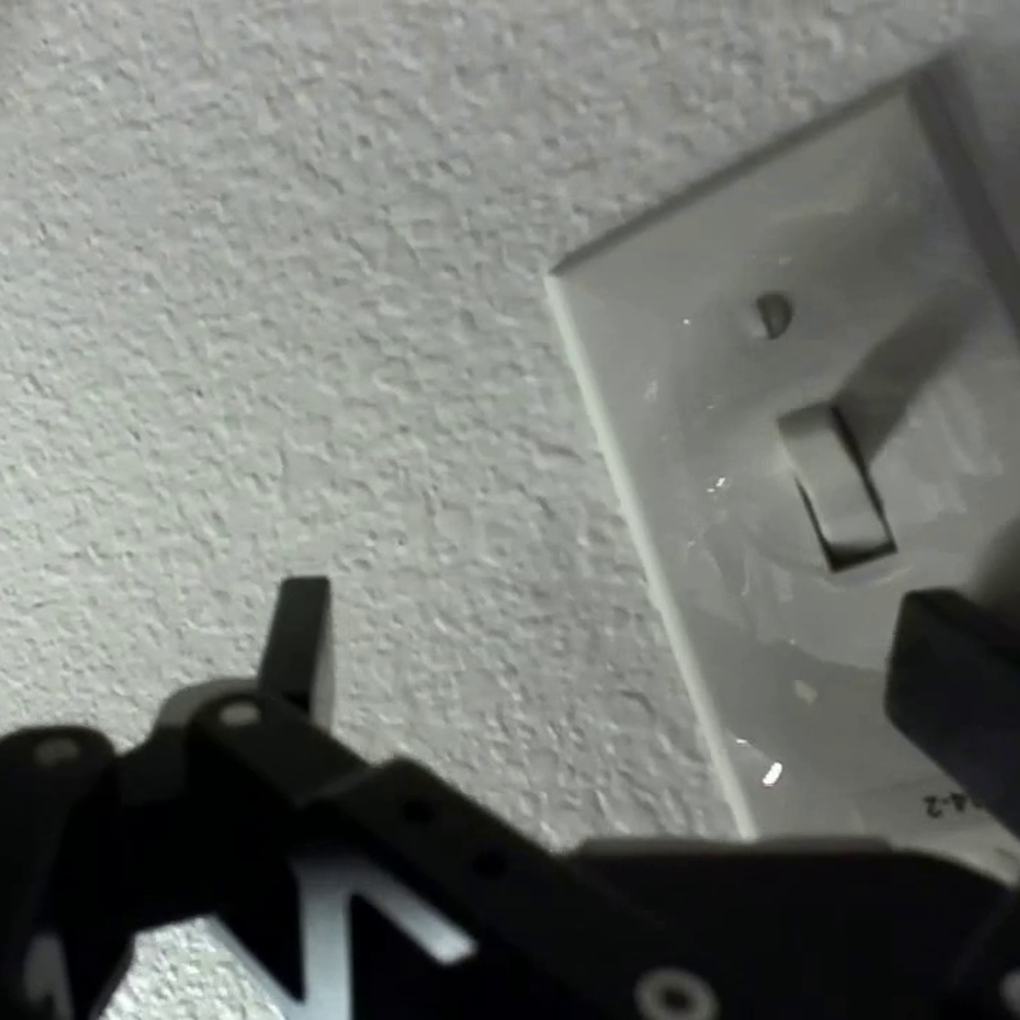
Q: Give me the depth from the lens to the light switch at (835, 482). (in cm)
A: 16.5 cm.
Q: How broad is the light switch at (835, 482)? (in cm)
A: 1.0 cm.
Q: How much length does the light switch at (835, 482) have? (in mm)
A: 26 mm.
